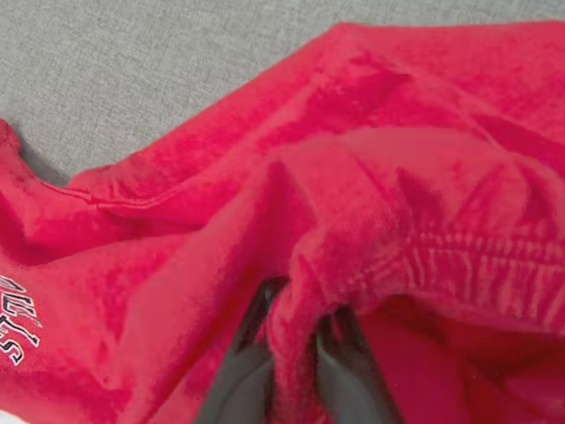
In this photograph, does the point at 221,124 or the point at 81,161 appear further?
the point at 81,161

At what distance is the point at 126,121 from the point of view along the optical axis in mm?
181

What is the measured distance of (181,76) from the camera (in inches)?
6.87

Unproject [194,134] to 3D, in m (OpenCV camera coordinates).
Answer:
(-0.034, -0.029, 0.163)

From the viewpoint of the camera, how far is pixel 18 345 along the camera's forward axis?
18.0 cm

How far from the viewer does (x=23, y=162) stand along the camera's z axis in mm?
193

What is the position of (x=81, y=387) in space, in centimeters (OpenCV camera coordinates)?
(-8.1, 7.1, 16.5)

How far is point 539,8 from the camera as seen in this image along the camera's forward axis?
0.13m

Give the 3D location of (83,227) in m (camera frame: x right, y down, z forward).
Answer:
(-0.080, 0.006, 0.171)

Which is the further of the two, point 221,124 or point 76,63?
point 76,63

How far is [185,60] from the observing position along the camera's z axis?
17.5 cm

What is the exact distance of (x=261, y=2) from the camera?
167 millimetres

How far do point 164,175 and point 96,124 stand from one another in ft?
0.15

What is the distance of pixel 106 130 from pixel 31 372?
110 mm

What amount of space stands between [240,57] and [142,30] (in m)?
0.05

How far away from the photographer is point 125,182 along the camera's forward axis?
17.0 cm

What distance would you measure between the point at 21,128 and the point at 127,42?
6.9 centimetres

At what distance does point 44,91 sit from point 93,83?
3.0 centimetres

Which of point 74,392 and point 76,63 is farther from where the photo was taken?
point 76,63

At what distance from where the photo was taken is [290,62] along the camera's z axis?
0.497ft

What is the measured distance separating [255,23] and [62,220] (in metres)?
0.11
